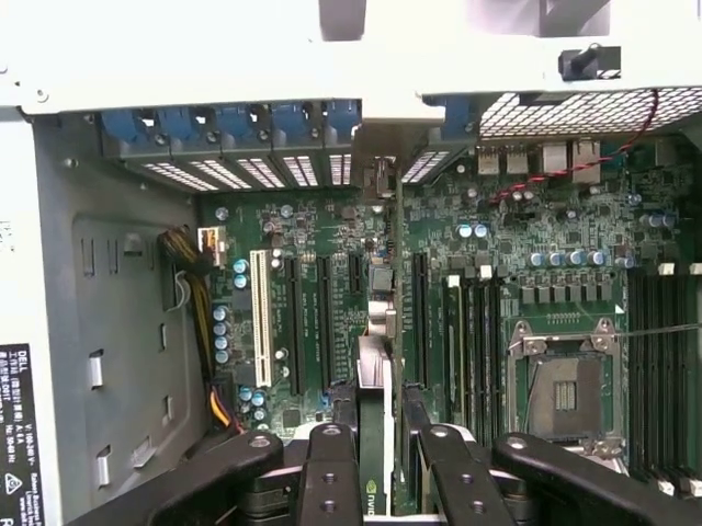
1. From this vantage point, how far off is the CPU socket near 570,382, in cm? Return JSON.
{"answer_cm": 28.5}
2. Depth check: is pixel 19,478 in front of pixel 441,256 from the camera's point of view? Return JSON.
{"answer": true}
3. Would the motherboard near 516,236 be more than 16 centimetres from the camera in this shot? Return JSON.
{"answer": true}
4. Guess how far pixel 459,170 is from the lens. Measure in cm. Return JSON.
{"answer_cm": 26.6}
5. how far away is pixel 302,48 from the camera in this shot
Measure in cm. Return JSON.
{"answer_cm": 12.7}
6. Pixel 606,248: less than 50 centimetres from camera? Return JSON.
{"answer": true}
